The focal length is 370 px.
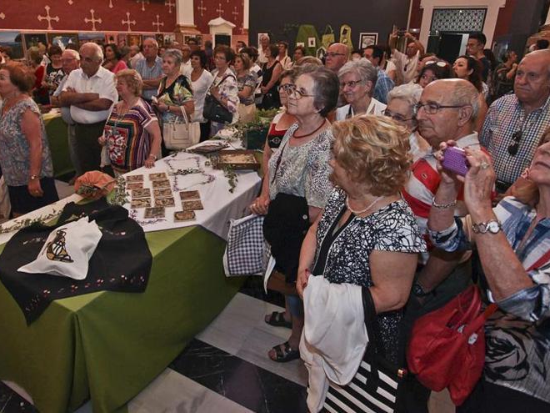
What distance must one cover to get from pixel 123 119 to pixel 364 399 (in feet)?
7.95

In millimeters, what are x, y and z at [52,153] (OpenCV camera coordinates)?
(-2987, -717, 4748)

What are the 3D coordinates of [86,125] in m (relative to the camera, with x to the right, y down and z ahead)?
(-1.98, -0.85, 3.74)

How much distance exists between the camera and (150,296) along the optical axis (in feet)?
5.96

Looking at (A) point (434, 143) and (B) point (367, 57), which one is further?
(B) point (367, 57)

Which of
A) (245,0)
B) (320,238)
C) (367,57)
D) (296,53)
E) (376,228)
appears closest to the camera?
(376,228)

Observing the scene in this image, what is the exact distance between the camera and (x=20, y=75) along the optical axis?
249 cm

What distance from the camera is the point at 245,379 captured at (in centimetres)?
218

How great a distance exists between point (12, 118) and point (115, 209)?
1333 millimetres

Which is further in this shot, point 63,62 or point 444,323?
point 63,62

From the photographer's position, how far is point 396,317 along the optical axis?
56.3 inches

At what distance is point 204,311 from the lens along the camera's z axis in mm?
2403

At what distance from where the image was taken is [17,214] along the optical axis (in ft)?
9.47

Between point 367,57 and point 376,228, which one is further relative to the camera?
point 367,57

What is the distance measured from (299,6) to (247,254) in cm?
1406

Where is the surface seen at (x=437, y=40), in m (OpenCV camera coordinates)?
(5.80, -5.97, 14.08)

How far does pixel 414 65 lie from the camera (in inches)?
260

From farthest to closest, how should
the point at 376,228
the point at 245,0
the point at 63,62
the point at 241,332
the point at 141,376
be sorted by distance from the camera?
1. the point at 245,0
2. the point at 63,62
3. the point at 241,332
4. the point at 141,376
5. the point at 376,228

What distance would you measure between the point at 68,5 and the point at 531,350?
10137 mm

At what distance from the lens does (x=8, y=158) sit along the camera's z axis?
2645 mm

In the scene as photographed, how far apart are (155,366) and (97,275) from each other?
740mm

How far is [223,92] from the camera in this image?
3999 millimetres

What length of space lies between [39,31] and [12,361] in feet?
26.9
